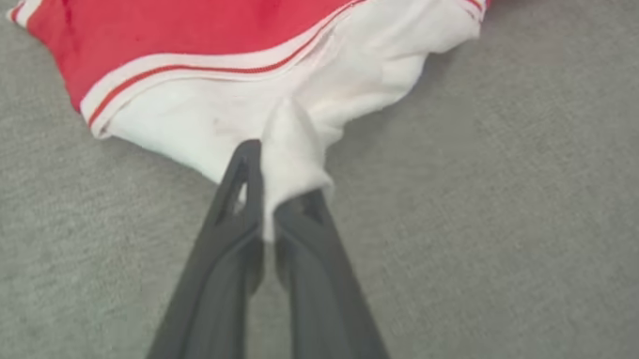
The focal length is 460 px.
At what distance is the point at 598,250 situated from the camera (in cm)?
18.7

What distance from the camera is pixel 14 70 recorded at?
190 millimetres

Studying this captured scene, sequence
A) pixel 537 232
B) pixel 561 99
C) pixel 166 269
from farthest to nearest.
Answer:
pixel 561 99 → pixel 537 232 → pixel 166 269

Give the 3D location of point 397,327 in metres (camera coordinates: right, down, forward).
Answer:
(0.027, 0.051, 0.170)

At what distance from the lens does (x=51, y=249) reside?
0.164 metres

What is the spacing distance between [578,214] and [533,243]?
0.96 inches

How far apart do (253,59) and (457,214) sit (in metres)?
0.103

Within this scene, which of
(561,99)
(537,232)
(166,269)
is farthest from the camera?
(561,99)

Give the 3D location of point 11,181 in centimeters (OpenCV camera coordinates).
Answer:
(-11.9, 0.1, 17.1)

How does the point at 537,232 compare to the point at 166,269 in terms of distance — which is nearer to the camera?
the point at 166,269

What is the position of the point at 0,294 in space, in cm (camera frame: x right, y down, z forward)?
(-11.0, 4.0, 15.7)

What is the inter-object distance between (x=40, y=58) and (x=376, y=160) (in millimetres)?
155

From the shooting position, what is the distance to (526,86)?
20.8 centimetres

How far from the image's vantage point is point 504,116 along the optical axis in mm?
202

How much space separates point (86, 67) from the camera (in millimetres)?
186

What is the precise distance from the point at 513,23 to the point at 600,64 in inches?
1.73

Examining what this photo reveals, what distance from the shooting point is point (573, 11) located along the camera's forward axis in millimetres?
225

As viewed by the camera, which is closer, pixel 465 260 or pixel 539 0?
pixel 465 260

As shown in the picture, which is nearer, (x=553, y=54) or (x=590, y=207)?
(x=590, y=207)

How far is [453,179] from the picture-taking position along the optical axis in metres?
0.190

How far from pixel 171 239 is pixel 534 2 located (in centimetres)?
20.3

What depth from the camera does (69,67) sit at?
18.9 centimetres

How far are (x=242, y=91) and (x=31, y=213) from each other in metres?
0.091
